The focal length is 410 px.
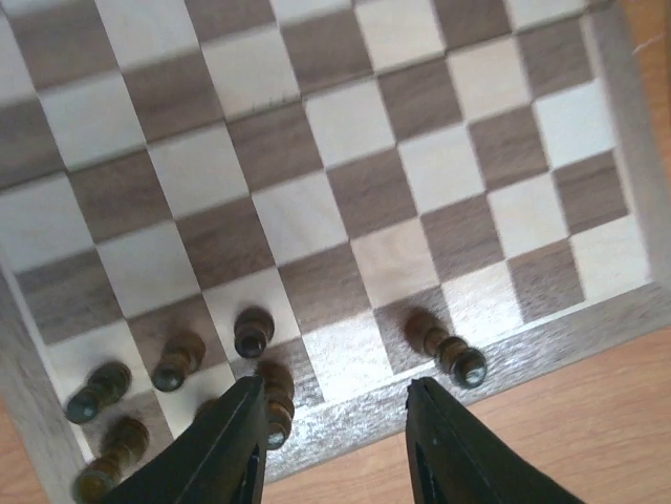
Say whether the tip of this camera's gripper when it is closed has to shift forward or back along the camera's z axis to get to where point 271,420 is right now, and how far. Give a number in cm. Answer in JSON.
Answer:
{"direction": "forward", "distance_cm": 3.3}

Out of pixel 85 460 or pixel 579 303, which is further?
pixel 579 303

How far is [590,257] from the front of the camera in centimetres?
17.8

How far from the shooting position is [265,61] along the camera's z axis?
156 mm

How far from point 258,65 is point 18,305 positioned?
12.7 centimetres

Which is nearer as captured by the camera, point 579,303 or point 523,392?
point 579,303

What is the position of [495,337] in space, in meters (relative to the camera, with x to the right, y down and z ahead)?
(0.070, 0.036, 0.176)

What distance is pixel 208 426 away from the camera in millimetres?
67

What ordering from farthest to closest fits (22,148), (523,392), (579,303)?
1. (523,392)
2. (579,303)
3. (22,148)

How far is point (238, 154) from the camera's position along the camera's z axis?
157 mm

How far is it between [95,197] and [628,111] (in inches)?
8.72

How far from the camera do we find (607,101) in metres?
0.174

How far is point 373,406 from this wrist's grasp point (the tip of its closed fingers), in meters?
0.084

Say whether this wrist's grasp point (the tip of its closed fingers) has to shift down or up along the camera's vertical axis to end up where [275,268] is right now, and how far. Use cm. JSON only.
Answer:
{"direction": "up", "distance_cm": 2.9}

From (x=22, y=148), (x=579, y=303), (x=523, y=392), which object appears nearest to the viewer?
(x=22, y=148)

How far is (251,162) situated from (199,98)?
3.0 centimetres

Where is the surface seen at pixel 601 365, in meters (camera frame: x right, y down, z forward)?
(0.139, 0.058, 0.210)

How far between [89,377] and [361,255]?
11.1 cm

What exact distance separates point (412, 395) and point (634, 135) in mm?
166

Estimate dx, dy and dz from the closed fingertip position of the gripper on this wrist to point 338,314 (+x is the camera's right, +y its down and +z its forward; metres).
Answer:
(0.001, -0.010, 0.071)

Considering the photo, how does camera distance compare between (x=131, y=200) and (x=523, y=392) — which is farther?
(x=523, y=392)

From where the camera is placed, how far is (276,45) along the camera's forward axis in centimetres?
15.6

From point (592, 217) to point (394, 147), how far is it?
0.093 meters

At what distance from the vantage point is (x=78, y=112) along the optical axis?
14.9 cm

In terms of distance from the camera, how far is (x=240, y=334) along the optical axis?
0.450 ft

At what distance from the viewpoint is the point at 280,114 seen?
0.158 metres

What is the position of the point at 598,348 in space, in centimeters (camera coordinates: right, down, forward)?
(11.9, 4.2, 18.2)
